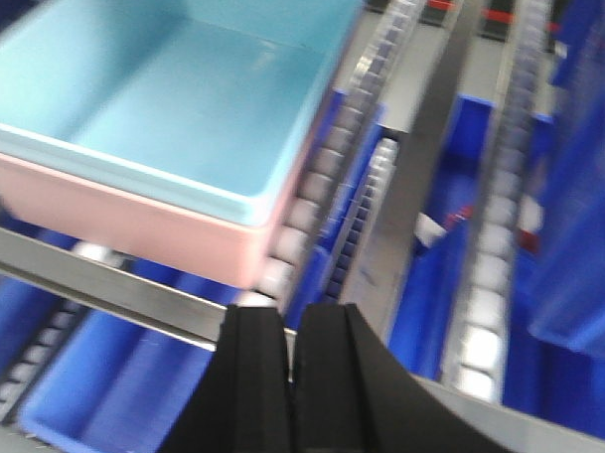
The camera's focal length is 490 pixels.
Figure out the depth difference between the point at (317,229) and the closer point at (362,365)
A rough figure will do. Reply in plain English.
Looks like 0.36 metres.

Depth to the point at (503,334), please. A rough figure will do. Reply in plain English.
Maybe 0.40 metres.

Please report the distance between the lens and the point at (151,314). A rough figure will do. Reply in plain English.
Looks like 0.41 metres.

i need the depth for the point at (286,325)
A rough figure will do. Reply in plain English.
I'd estimate 0.42 metres.

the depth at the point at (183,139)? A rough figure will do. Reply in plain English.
Its depth is about 0.45 metres.

